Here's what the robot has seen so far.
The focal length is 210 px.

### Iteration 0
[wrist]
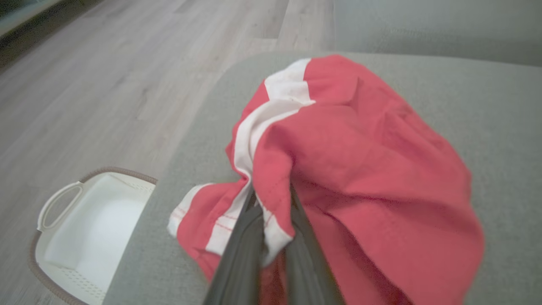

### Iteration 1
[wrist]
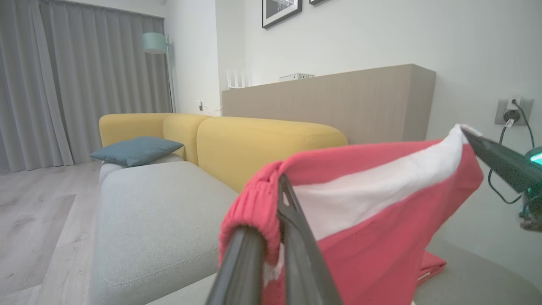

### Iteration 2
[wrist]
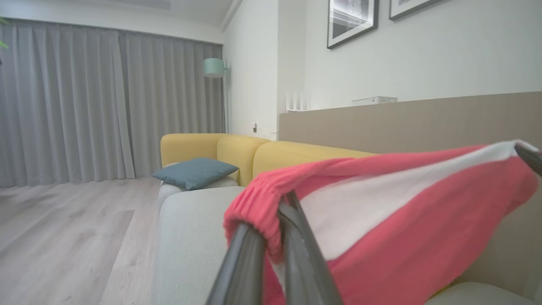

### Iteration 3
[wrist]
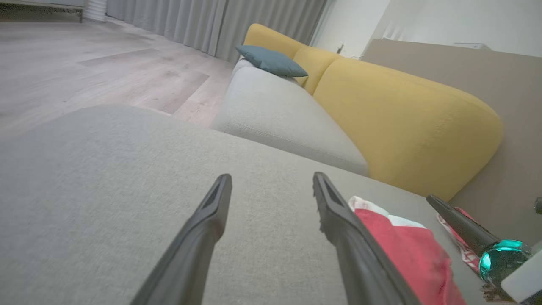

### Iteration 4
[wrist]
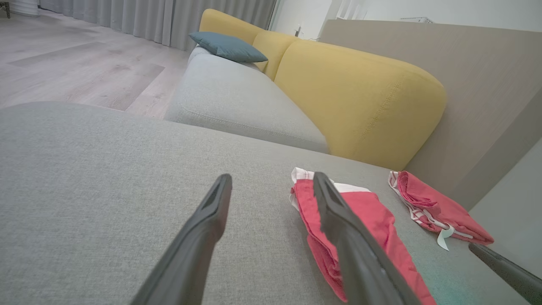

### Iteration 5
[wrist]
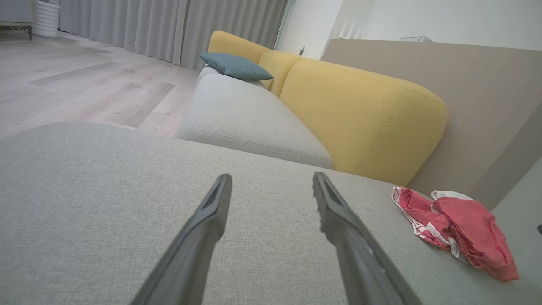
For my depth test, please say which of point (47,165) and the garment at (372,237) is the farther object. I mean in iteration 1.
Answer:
point (47,165)
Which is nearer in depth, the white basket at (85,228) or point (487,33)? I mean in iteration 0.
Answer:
point (487,33)
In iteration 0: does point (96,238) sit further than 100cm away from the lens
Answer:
No.
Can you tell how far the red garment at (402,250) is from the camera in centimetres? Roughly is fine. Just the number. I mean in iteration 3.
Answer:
24
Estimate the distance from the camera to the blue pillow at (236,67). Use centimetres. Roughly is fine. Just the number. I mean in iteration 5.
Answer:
162
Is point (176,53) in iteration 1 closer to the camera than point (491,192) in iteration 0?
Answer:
No.
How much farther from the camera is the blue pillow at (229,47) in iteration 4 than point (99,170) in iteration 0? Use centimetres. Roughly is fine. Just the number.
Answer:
108
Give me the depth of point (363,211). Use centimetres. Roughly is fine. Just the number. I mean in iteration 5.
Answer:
40
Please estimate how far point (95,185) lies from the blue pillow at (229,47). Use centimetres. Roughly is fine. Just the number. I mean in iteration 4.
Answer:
159
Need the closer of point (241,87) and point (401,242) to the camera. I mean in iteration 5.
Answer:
point (401,242)
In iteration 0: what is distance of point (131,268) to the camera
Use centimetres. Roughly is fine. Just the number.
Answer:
16
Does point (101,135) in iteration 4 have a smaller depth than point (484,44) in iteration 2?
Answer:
Yes.
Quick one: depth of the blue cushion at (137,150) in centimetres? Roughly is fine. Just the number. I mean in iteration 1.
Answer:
150
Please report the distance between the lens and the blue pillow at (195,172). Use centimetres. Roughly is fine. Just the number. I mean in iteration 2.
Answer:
151
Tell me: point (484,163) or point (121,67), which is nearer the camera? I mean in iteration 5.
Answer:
point (484,163)
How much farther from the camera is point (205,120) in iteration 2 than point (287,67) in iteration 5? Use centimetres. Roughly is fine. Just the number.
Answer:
179
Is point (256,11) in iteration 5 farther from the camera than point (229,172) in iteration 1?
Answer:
Yes.
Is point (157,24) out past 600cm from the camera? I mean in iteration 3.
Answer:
No.
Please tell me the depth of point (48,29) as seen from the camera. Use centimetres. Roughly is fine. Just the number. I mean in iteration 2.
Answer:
245
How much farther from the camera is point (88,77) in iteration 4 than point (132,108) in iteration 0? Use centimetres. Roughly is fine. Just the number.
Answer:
48
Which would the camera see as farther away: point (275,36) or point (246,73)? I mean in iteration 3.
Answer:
point (275,36)
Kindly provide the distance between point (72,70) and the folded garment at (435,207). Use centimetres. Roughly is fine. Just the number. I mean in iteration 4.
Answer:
198
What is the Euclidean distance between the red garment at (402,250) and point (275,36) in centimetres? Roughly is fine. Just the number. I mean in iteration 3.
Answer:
285
